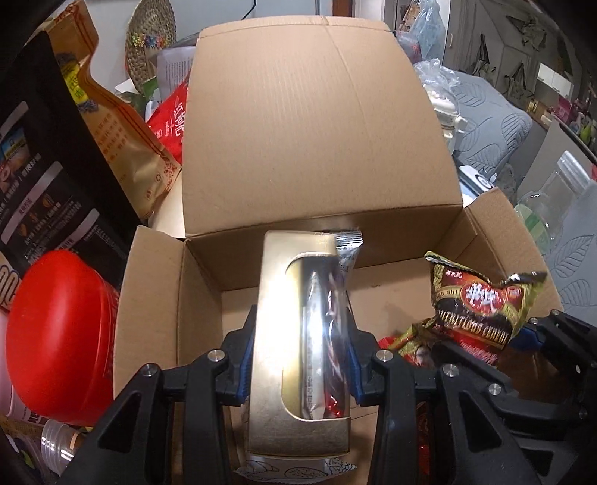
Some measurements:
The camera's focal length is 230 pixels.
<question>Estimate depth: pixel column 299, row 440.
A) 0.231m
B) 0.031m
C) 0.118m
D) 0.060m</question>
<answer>D</answer>
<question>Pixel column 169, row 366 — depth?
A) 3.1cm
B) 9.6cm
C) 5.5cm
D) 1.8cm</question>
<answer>B</answer>
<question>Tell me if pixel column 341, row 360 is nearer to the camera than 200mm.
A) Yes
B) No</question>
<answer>A</answer>
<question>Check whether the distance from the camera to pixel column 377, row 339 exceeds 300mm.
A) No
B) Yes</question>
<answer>A</answer>
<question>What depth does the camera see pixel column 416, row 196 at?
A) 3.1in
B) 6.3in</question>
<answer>B</answer>
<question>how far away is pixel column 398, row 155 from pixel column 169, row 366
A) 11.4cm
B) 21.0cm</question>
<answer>B</answer>
